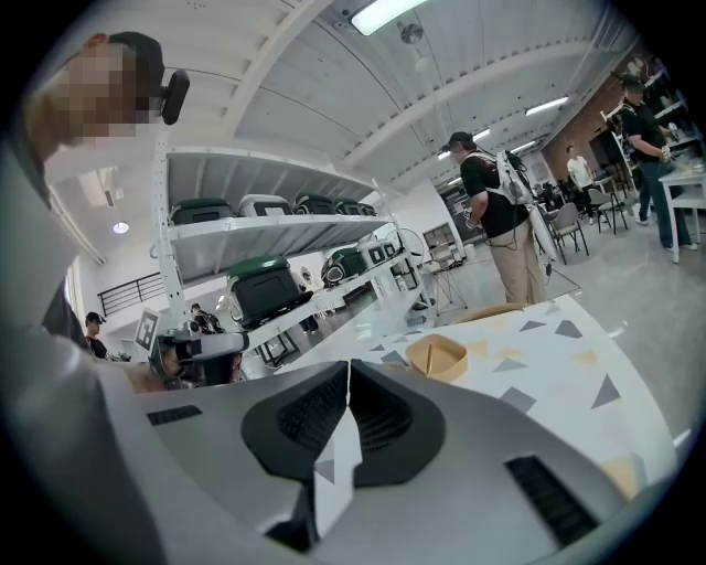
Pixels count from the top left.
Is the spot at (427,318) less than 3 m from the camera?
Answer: Yes
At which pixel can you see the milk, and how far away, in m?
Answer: I don't see the milk anywhere in the frame.
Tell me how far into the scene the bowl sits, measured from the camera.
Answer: 0.40 m.
